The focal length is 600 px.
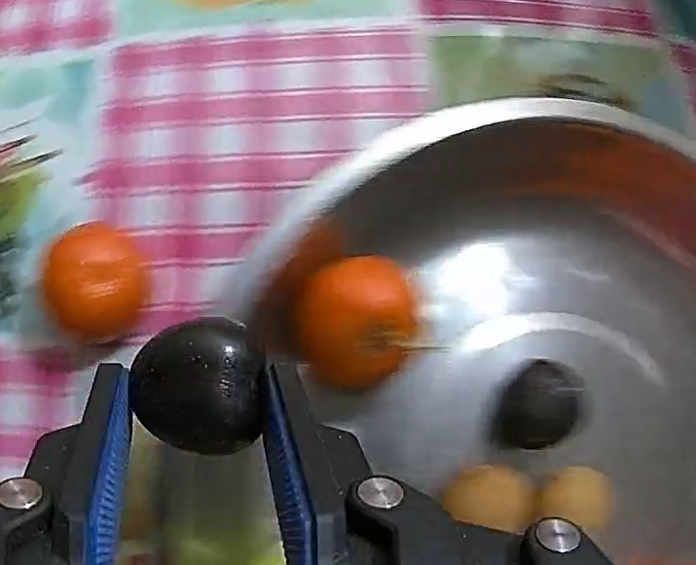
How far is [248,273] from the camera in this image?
158 mm

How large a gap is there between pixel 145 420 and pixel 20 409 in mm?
90

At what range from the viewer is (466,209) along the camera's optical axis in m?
0.190

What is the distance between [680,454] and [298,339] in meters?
0.142

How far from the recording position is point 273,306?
16.5cm

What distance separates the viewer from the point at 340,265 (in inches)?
6.51

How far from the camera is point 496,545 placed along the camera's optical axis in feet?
0.267

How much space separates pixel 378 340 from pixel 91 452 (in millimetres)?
88

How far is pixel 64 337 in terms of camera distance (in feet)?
0.598

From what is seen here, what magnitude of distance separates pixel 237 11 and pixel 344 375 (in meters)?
0.150

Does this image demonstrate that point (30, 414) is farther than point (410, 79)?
No

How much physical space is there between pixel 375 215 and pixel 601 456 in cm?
11.0

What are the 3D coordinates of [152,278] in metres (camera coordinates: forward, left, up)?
(0.173, 0.059, 0.001)

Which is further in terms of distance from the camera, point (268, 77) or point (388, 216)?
point (268, 77)

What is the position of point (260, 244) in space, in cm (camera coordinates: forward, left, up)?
(16.1, 2.4, 1.0)

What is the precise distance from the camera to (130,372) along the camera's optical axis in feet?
0.377

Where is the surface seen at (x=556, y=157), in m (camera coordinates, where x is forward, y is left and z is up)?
(0.184, -0.069, 0.038)

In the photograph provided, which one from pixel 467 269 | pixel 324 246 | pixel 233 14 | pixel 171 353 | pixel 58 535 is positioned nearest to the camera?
pixel 58 535

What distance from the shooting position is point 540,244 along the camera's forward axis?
0.197m

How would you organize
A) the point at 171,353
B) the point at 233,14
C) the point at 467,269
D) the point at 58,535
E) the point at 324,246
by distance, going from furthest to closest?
the point at 233,14
the point at 467,269
the point at 324,246
the point at 171,353
the point at 58,535

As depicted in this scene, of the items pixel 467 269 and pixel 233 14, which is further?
pixel 233 14

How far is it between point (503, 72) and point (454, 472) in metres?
0.144

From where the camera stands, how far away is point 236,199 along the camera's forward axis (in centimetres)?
19.8
